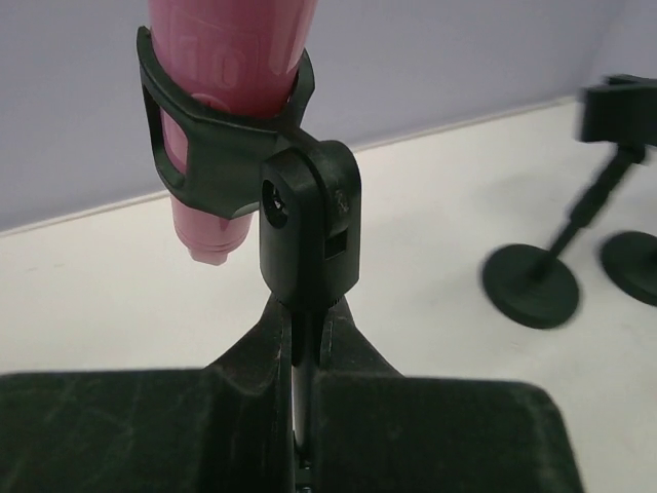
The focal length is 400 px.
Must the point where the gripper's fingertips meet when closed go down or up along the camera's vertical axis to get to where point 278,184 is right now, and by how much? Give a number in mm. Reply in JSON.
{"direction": "up", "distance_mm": 33}

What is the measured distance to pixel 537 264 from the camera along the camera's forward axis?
0.45 metres

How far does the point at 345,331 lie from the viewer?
10.3 centimetres

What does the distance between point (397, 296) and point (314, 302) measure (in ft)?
1.11

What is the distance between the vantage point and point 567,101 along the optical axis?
73.9 centimetres

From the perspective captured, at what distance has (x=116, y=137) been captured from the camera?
1.473 feet

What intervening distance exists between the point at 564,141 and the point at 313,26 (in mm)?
451

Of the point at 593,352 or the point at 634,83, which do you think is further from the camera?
the point at 593,352

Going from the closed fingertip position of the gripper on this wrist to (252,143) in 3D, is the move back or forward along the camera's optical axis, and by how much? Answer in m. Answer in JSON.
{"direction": "back", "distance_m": 0.048}

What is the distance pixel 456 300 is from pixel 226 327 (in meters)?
0.24

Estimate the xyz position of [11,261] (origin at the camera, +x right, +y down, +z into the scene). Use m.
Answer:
(-0.349, 0.011, 0.434)

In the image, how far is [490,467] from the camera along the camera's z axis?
0.03m

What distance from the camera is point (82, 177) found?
0.46 metres

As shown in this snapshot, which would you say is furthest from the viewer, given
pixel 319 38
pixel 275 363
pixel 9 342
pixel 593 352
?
pixel 319 38

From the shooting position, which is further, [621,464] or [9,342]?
[9,342]

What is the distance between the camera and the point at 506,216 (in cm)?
52.5

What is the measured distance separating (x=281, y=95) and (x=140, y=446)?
0.09 m

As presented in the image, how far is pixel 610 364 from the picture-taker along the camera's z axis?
395 millimetres

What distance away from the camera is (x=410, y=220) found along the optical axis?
0.51 m

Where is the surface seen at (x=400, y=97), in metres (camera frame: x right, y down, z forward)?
(0.102, -0.225, 0.585)

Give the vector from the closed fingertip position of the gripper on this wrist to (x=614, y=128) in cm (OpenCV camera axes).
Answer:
(22.2, -11.2, 15.4)

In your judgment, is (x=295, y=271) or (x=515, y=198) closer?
(x=295, y=271)

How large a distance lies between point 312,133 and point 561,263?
35.8 cm

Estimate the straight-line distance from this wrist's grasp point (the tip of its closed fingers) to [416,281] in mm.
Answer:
315

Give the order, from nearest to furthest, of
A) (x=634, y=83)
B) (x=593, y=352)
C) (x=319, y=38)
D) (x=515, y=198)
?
(x=634, y=83) → (x=593, y=352) → (x=319, y=38) → (x=515, y=198)

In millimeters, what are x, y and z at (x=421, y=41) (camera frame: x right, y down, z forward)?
(121, -281, 534)

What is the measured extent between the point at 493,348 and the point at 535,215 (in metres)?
0.22
